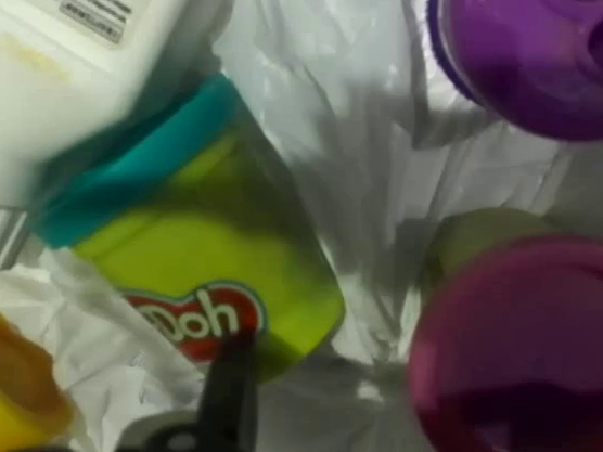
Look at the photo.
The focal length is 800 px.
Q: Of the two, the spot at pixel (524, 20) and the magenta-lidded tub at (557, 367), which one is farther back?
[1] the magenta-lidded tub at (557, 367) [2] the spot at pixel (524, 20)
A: [1] the magenta-lidded tub at (557, 367)
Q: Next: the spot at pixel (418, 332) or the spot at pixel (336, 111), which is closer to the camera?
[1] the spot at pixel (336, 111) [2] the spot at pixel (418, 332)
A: [2] the spot at pixel (418, 332)
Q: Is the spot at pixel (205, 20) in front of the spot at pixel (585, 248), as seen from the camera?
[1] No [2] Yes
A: [1] No
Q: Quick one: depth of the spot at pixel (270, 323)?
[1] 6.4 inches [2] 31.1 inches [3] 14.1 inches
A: [1] 6.4 inches
